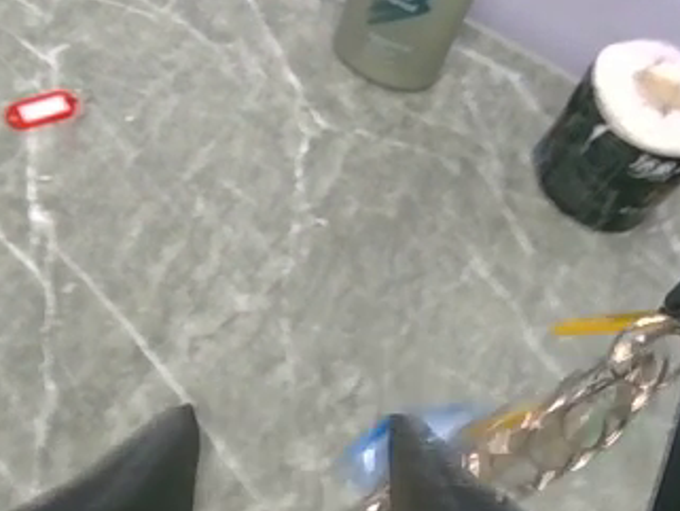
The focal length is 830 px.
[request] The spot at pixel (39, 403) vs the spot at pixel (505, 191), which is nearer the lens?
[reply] The spot at pixel (39, 403)
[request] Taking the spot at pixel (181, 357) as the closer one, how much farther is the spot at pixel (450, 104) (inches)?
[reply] 6.7 inches
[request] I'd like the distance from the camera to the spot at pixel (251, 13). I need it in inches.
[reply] 26.4 inches
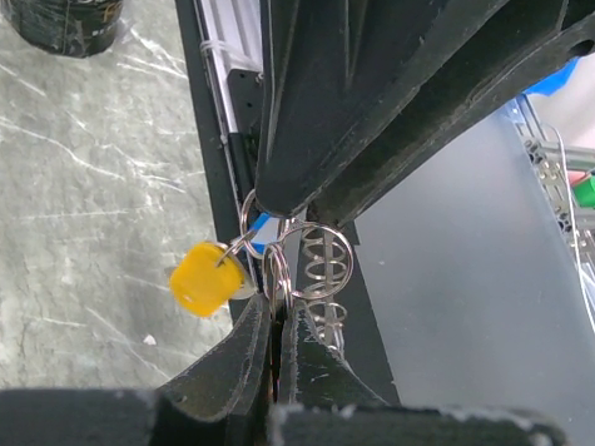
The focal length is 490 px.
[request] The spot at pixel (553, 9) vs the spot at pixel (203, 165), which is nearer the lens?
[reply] The spot at pixel (553, 9)
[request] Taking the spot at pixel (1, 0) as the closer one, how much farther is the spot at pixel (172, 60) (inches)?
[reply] 3.2 inches
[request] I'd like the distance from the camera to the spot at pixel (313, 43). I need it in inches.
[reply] 4.8 inches
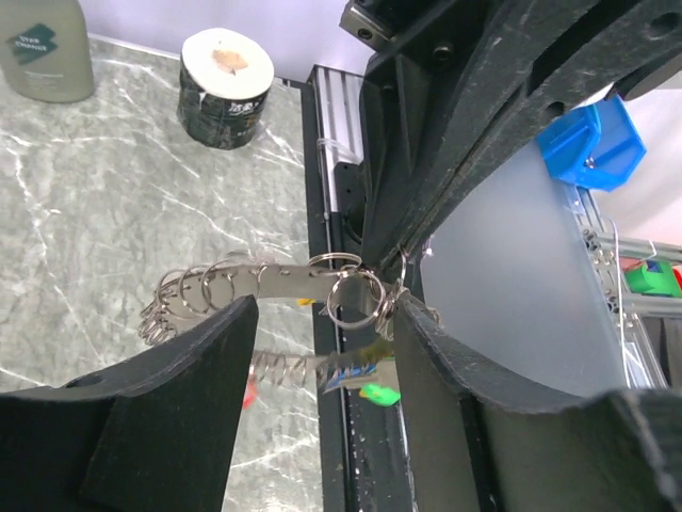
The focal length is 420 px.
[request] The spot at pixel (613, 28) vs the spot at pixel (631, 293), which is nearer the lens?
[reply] The spot at pixel (613, 28)
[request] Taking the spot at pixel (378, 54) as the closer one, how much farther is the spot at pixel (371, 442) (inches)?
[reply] 11.5 inches
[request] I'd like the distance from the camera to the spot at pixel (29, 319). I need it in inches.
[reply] 15.1 inches
